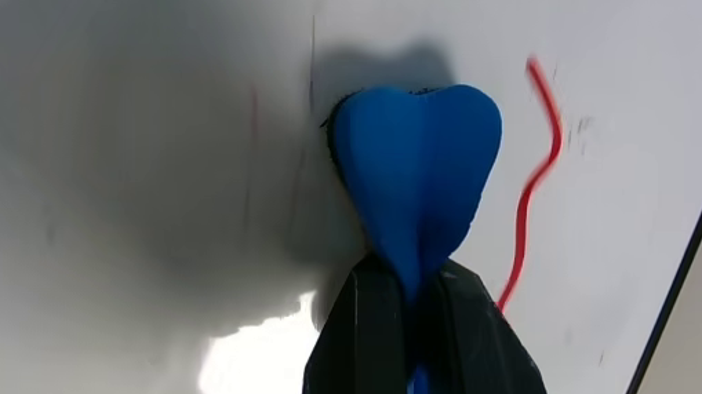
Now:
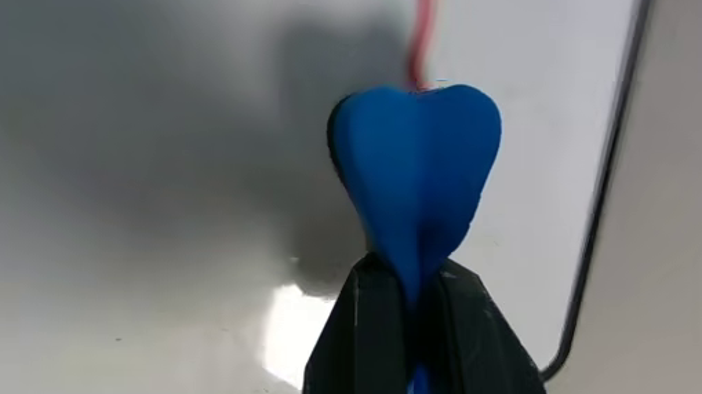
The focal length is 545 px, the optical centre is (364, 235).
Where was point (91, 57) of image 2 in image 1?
[232, 298]
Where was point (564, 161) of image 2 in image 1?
[602, 382]
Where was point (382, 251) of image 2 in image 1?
on the gripper
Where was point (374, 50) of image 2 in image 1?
hidden
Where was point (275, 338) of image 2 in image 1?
out of view
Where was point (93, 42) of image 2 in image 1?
[236, 285]
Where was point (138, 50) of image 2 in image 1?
[273, 293]
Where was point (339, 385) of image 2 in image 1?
on the gripper
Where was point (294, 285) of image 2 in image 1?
out of view
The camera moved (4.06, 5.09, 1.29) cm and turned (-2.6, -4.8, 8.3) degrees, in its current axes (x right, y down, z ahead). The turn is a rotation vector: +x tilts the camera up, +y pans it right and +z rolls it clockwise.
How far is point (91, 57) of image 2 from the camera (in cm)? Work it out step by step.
Match in image 1: (232, 298)
Lens distortion: small
Without the rotation = (232, 298) rotated by (2.6, 4.8, -8.3) degrees = (288, 287)
Disparity in y = 287 − 57 = 230 px
Pixels from centre = 287 − 235 = 52 px
Depth = (focal length × move down − pixels from centre × move ahead) / disparity = (545 × 5.09 − 52 × 1.29) / 230 = (2774.05 − 67.08) / 230 = 2706.97 / 230 = 11.8 cm
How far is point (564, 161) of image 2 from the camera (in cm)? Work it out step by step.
Match in image 1: (602, 382)
Lens distortion: small
Without the rotation = (602, 382) rotated by (2.6, 4.8, -8.3) degrees = (674, 321)
Disparity in y = 321 − 161 = 160 px
Pixels from centre = 321 − 235 = 86 px
Depth = (focal length × move down − pixels from centre × move ahead) / disparity = (545 × 5.09 − 86 × 1.29) / 160 = (2774.05 − 110.94) / 160 = 2663.11 / 160 = 16.6 cm
